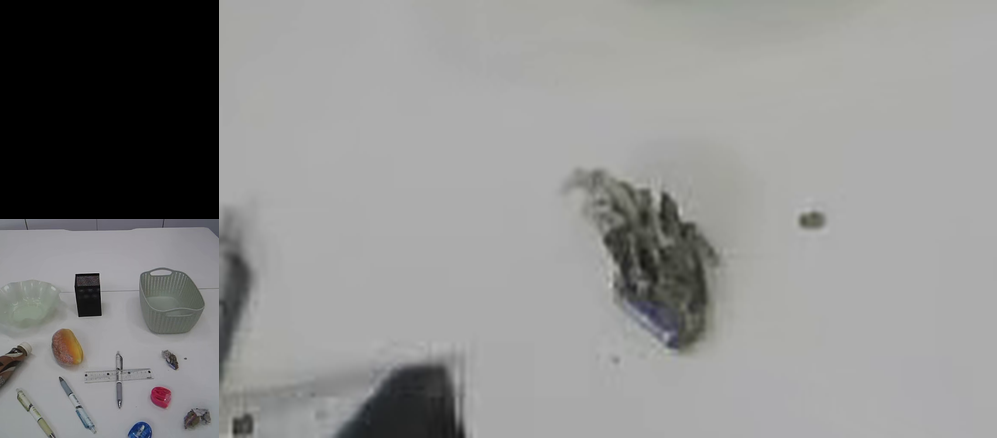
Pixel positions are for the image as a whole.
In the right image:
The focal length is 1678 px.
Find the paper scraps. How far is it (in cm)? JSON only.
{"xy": [645, 258], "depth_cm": 41.3}
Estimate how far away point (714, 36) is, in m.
0.469
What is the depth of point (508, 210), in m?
0.453
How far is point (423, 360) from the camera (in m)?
0.431
